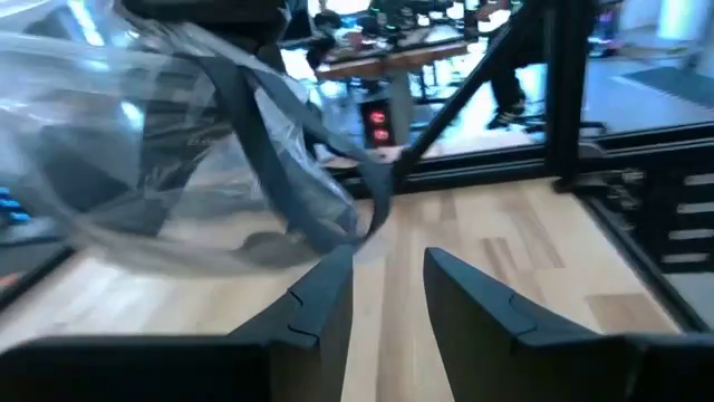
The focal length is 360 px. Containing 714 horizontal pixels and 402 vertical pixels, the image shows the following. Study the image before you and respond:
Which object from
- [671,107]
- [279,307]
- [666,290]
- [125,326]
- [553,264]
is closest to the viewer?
[279,307]

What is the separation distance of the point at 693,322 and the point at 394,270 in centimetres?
24.5

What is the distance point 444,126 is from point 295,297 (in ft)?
1.403

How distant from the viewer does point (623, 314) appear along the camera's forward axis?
0.941 feet

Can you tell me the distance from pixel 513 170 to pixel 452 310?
451 mm

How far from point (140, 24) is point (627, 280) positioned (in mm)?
388

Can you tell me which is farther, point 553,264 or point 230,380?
point 553,264

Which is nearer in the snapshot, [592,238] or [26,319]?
[592,238]

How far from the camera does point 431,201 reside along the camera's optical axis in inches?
19.33

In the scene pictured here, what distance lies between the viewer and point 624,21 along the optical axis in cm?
362.1

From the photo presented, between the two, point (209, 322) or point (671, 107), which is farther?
point (671, 107)

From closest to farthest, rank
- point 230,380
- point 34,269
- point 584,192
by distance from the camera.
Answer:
point 230,380, point 584,192, point 34,269

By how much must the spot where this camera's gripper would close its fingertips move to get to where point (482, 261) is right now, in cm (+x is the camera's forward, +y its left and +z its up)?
(26.3, -11.7, -4.0)

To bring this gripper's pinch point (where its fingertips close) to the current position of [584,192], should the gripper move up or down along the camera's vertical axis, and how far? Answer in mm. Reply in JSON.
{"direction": "up", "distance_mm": 33}

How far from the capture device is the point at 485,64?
16.63 inches

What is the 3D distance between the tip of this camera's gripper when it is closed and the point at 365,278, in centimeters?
28.3

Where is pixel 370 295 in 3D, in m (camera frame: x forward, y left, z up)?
(0.363, -0.011, -0.091)

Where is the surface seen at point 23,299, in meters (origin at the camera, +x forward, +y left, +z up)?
(0.479, 0.449, -0.128)

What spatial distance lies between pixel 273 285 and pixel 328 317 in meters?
0.360

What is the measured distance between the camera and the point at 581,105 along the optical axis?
0.428m

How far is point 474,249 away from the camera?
0.390 metres

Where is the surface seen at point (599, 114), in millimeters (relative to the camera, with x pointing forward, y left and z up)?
(2452, -1645, 613)

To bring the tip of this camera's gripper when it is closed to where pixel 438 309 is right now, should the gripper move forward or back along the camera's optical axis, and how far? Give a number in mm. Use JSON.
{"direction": "back", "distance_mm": 18}

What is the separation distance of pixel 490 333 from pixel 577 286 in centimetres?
31.0

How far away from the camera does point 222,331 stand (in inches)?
14.16

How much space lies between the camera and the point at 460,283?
80 mm

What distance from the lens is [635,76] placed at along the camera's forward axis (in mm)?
2979
